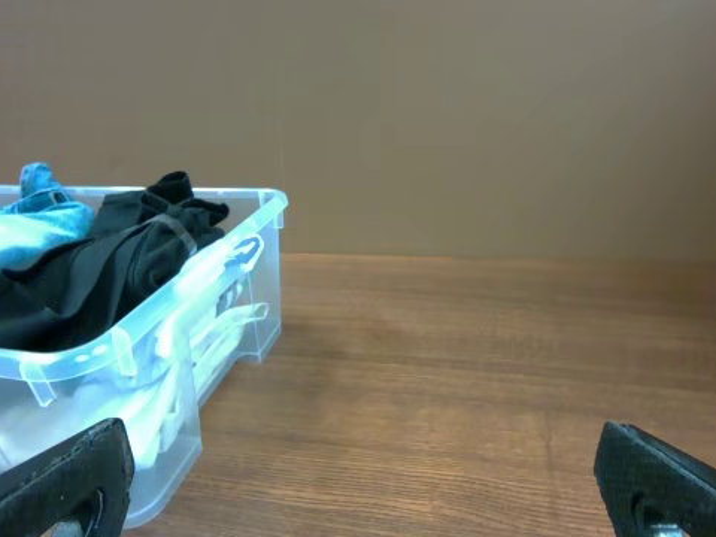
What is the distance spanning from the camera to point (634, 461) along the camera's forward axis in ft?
0.269

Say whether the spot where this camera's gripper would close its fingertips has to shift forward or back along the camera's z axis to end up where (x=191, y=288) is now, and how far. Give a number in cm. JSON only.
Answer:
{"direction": "forward", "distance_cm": 20.9}

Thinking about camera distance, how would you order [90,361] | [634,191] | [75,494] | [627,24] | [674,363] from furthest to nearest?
[634,191] > [627,24] > [674,363] > [90,361] > [75,494]

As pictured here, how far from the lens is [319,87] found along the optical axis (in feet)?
1.845

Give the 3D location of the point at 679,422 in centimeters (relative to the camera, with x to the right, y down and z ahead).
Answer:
(23.5, 11.3, 34.2)

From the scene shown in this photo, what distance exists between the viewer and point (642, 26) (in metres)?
0.476

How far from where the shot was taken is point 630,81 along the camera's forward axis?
0.502m

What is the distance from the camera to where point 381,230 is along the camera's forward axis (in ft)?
2.070

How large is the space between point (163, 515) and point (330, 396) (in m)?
0.144

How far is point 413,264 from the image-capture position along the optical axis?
0.612 metres

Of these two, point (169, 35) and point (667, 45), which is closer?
point (667, 45)

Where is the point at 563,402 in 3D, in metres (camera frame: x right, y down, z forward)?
(0.160, 0.104, 0.371)

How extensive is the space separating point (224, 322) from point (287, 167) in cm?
27.2

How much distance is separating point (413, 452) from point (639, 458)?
27.4 cm

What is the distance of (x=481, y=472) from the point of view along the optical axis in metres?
0.317

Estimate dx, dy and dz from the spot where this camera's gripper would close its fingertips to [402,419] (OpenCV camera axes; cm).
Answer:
(3.0, 8.0, 27.2)

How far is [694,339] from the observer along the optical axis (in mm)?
432

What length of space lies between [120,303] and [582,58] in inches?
19.53

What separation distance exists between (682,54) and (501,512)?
48.4 cm

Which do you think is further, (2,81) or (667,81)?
(2,81)

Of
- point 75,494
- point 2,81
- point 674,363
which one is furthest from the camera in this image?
point 2,81

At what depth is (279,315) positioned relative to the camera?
481 millimetres

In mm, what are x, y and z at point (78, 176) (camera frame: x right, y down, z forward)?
(-381, -125, 670)

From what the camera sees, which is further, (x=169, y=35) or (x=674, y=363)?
(x=169, y=35)

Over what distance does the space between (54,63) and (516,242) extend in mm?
616

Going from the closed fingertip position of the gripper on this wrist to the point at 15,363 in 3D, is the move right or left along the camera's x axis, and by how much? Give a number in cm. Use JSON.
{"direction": "left", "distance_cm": 16.3}

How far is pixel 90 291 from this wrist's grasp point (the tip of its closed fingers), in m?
0.250
